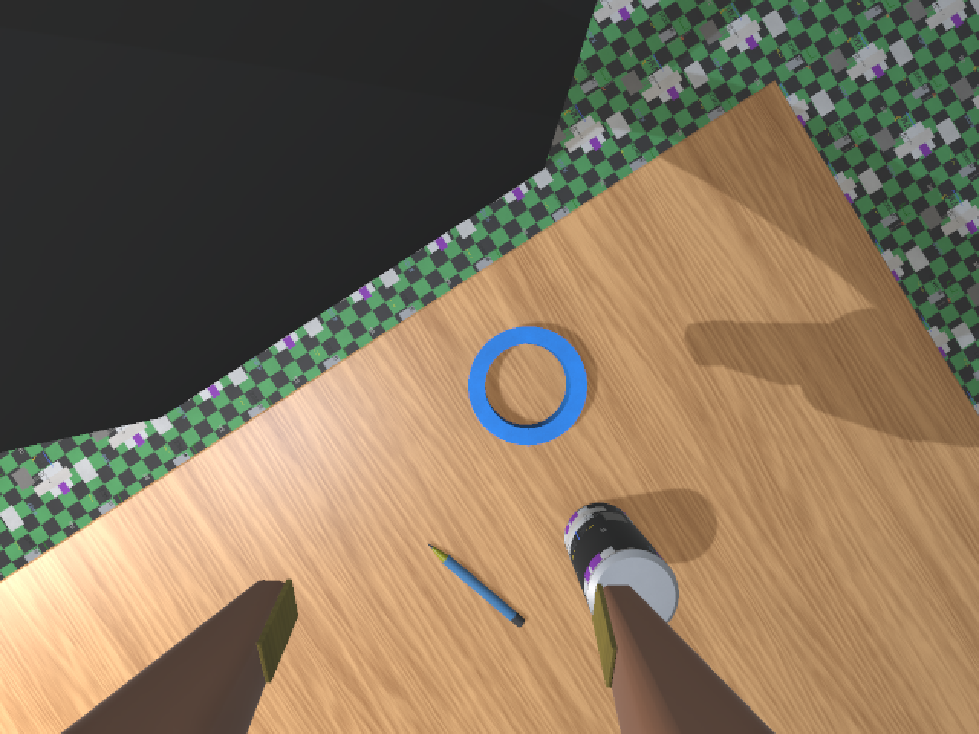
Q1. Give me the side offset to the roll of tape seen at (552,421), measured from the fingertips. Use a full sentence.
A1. Taken left-right from the claw, the roll of tape seen at (552,421) is located 2.6in right.

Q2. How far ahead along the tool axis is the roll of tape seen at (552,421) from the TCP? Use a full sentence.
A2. Measured along the approach axis, the fingertips are short of the roll of tape seen at (552,421) by 12.5in.

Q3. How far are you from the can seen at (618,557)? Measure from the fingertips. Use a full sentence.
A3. Distance from the claw tips to the can seen at (618,557) is estimated at 11.1in.

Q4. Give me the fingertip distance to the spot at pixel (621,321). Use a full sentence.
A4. The gap between the jaw tips and the spot at pixel (621,321) is about 15.7in.

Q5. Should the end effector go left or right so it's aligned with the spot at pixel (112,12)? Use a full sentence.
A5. Relative to my fingers, the spot at pixel (112,12) is on my left.

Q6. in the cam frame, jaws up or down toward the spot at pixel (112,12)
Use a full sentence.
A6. As shown by the wrist cam, the gripper reaches the spot at pixel (112,12) in aim by moving up.

